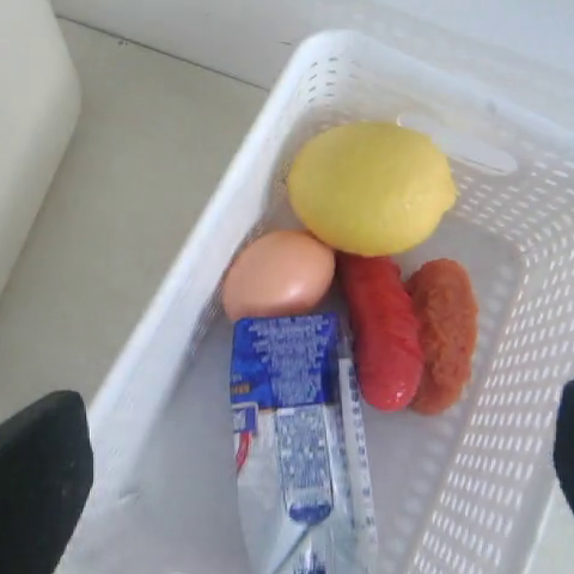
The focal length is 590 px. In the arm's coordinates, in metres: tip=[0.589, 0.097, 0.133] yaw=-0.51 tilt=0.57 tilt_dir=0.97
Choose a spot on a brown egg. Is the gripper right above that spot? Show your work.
Brown egg: at (281, 275)
Going straight down, the gripper lands at: (294, 409)
Gap right in the picture ≈ -0.006 m
Gap up in the picture ≈ 0.054 m
Picture right, in the arm's axes = (cos(yaw), sin(yaw)) = (cos(-0.51), sin(-0.51)) = (0.873, -0.488)
Picture up, in the arm's axes = (-sin(yaw), cos(yaw)) = (0.488, 0.873)
Move = gap right · picture right + gap up · picture up = -0.006 · (0.873, -0.488) + 0.054 · (0.488, 0.873) = (0.021, 0.050) m
Target = tip + move = (0.589, 0.097) + (0.021, 0.050) = (0.610, 0.147) m
Distance to move = √(0.021² + 0.050²) = 0.054 m
Lined up (within 0.02 m)? 0.054 ≥ 0.02, so no
